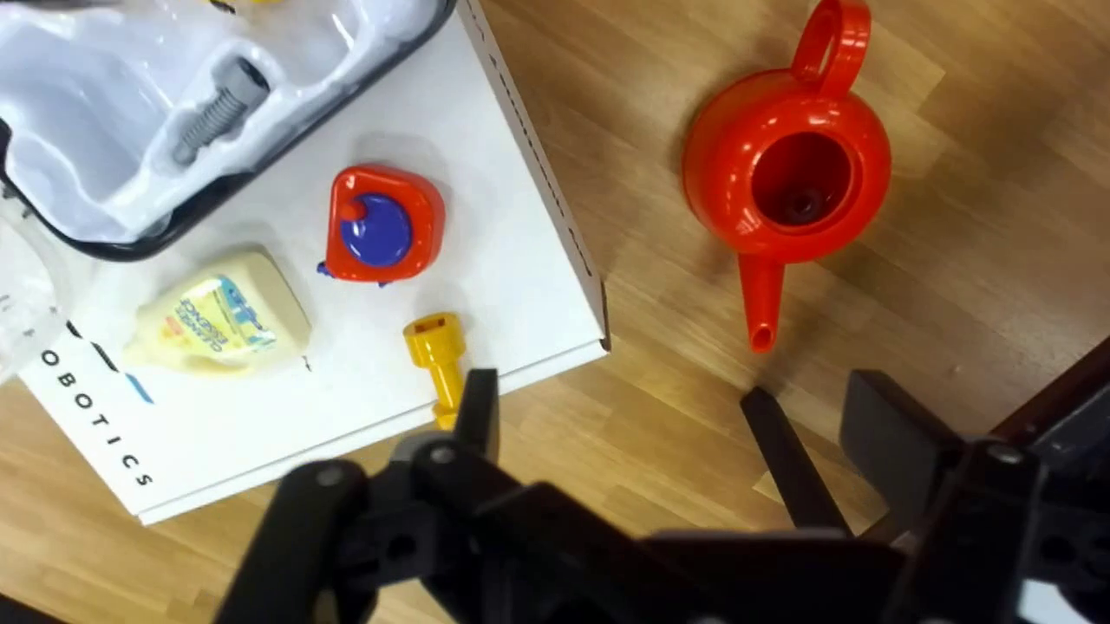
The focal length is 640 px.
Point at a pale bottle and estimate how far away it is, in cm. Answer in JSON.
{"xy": [222, 316], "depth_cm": 31.7}
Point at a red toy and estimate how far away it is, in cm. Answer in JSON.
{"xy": [385, 230], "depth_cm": 29.4}
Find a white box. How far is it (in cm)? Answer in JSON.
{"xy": [348, 373], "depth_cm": 36.1}
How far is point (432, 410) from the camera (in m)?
0.366
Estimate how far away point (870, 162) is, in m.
0.329
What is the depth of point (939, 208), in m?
0.416
